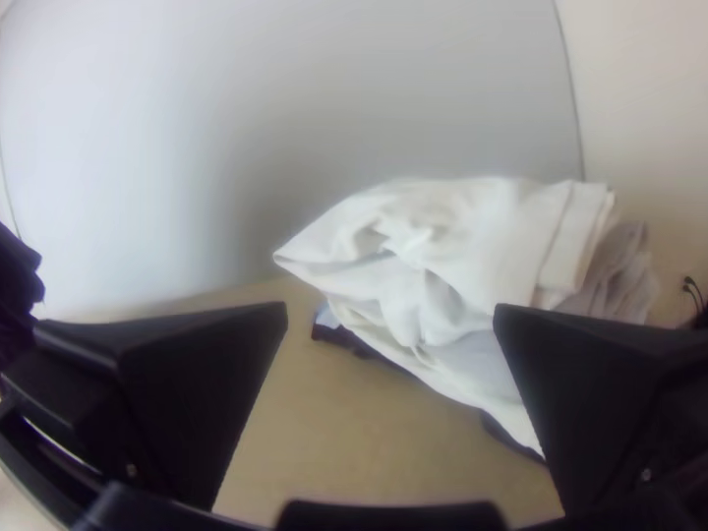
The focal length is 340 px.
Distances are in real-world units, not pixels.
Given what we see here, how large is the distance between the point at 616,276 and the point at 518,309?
13.3cm

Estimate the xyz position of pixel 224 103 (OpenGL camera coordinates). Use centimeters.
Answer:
(-28.5, 33.1, -62.2)

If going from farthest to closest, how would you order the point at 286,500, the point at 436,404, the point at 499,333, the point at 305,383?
the point at 305,383 > the point at 436,404 > the point at 286,500 > the point at 499,333

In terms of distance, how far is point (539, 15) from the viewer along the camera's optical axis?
20.61 inches

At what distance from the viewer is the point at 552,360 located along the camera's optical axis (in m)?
0.07

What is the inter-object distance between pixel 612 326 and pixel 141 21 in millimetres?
958

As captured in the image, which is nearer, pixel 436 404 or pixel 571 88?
pixel 436 404

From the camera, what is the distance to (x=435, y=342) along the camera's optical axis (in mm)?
218

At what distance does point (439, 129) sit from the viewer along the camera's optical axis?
64.4 centimetres

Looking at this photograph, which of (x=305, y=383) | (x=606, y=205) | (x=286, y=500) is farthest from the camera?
(x=305, y=383)

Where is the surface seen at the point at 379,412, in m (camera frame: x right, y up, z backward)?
(0.018, -0.125, -0.267)

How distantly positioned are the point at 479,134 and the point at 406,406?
23.43 inches

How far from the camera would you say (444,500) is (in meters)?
0.17

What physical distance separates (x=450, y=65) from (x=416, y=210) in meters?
0.54

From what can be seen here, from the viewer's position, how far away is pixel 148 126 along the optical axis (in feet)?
2.09

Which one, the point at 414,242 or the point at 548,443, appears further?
the point at 414,242

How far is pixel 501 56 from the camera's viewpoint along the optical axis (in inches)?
22.61

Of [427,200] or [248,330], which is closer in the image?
[248,330]

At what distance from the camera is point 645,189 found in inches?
22.05

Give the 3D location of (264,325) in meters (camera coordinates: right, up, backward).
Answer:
(-0.026, -0.018, -0.096)

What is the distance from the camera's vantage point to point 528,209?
0.612 feet

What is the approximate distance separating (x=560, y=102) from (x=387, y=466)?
79.3 centimetres

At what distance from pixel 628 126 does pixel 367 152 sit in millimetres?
635
